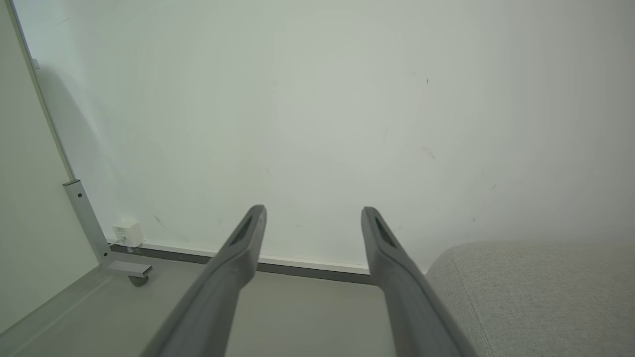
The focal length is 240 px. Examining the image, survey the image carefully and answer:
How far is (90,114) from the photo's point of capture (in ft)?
2.505

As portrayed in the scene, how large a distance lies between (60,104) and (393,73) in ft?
3.487

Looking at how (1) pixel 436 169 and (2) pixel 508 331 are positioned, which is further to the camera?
(1) pixel 436 169

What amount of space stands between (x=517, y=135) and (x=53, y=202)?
1219 millimetres

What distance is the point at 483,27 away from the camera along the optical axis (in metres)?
0.457

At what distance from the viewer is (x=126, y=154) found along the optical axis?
794mm

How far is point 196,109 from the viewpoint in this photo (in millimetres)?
671

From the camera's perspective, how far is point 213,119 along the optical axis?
26.47 inches

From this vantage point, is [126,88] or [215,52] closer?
[215,52]

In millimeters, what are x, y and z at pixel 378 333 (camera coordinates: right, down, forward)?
(161, 352, 623)

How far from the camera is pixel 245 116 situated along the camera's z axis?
2.122 ft

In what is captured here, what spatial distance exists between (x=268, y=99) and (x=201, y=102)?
0.649 feet

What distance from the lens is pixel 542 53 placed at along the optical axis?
17.72 inches

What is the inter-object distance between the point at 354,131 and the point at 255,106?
26.6cm

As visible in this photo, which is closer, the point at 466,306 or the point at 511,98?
the point at 466,306

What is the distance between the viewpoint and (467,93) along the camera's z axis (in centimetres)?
51.0

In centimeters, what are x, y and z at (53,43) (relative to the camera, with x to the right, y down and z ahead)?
(-80.6, -47.3, 68.7)
